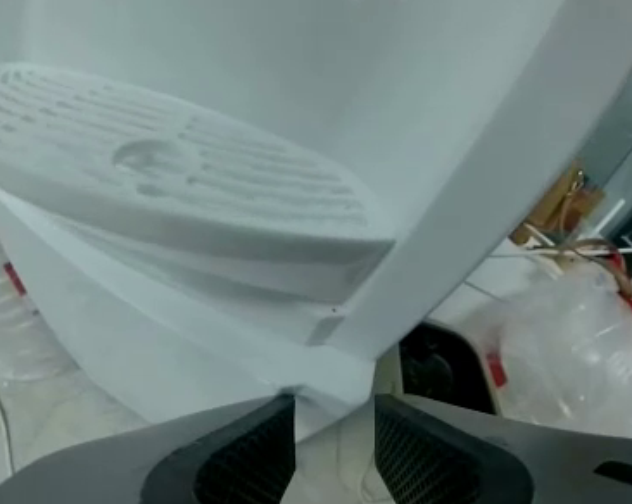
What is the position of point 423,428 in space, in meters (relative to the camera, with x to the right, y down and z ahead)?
(0.031, 0.052, 0.063)

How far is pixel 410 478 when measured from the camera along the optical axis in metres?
0.065

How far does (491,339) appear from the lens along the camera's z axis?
1.293 feet

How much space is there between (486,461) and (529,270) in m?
0.501

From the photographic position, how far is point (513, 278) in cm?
40.1

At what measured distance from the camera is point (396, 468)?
0.074 metres

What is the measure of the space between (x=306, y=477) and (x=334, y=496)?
0.194ft

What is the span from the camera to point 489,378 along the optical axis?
353 mm

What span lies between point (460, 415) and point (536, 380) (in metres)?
0.397

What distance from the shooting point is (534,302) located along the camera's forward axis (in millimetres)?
365

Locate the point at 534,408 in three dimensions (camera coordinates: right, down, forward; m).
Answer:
(0.327, 0.231, 0.277)

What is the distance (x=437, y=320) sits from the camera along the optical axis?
16.92 inches

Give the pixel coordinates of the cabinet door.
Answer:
(142,304)

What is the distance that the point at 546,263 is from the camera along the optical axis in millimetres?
393

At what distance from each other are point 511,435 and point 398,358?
0.963ft
